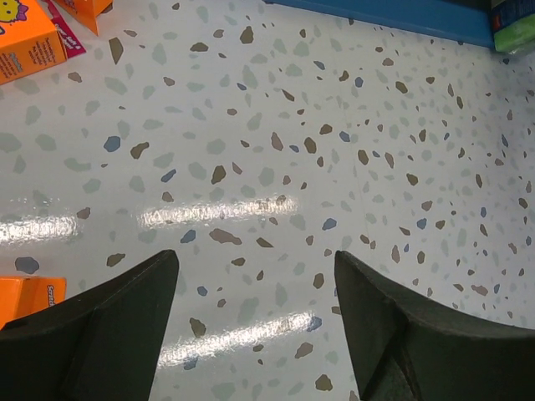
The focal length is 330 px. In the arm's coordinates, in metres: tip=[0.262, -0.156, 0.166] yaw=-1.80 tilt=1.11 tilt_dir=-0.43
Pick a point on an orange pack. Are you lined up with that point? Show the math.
Orange pack: pixel (25, 296)
Spot straight below the gripper: (197, 267)
Gap right in the picture ≈ -0.116 m
Gap up in the picture ≈ -0.022 m
Picture right, in the arm's axes = (cos(yaw), sin(yaw)) = (cos(-1.80), sin(-1.80)) = (-0.227, -0.974)
Picture up, in the arm's axes = (-sin(yaw), cos(yaw)) = (0.974, -0.227)
Move = gap right × picture right + gap up × picture up = -0.116 × (-0.227, -0.974) + (-0.022) × (0.974, -0.227) = (0.005, 0.118) m
New position = tip + move = (0.262, -0.156) + (0.005, 0.118) = (0.267, -0.038) m
Distance to move = √(0.005² + 0.118²) = 0.118 m
Lined up (within 0.02 m)? 0.118 ≥ 0.02, so no
